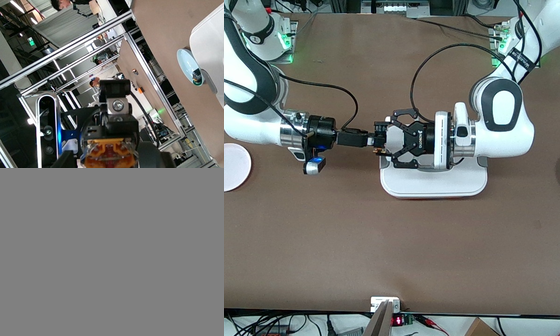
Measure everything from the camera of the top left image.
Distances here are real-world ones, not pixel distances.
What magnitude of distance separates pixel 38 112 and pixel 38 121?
0.010 meters

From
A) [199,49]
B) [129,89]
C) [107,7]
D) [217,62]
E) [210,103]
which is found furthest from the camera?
[107,7]

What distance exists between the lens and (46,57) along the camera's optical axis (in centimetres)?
133.0

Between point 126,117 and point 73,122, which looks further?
point 73,122

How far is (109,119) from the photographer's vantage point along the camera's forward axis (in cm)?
15.6

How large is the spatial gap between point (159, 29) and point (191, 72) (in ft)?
0.974

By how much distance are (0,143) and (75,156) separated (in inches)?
49.72

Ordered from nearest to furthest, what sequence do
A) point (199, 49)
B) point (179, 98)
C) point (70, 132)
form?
point (70, 132) < point (199, 49) < point (179, 98)

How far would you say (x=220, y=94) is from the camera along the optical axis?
1.396 feet

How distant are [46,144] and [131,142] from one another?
16.6 centimetres

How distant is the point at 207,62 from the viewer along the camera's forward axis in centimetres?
40.7

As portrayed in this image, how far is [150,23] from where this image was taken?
3.699 feet

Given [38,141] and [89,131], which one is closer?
[89,131]

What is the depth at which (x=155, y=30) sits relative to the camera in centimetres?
109.4

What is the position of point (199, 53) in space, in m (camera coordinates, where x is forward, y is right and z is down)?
(0.418, 0.187, -0.066)

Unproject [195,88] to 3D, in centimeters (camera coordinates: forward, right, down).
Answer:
(98.2, 41.8, 2.2)

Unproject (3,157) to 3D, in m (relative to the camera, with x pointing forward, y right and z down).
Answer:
(1.310, -0.669, 0.457)

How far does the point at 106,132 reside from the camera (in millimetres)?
153

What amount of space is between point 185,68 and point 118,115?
2.673 ft

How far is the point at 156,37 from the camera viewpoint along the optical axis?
3.731 ft

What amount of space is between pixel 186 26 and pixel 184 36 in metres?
0.058

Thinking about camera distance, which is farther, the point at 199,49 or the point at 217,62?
the point at 199,49

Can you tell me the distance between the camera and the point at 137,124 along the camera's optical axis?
15.4 cm
